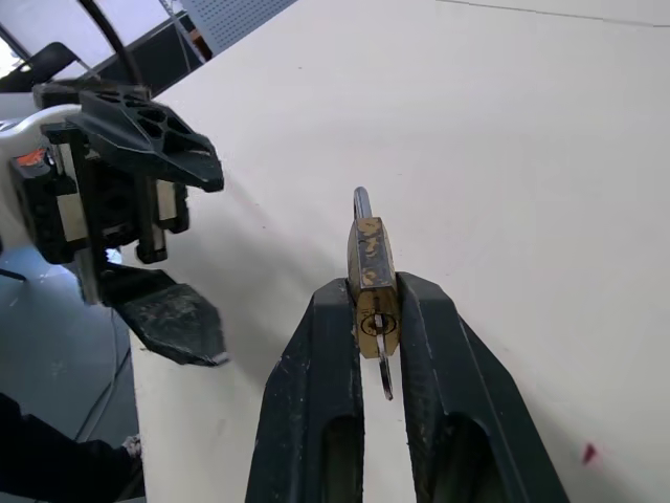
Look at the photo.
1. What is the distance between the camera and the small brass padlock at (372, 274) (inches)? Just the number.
3.6
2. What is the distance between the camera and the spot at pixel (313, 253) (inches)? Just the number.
9.4
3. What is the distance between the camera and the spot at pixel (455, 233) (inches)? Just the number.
7.9
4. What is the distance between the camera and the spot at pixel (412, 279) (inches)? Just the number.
3.7
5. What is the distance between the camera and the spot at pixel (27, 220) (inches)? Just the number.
5.6
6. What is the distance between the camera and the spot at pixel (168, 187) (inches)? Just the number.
6.6
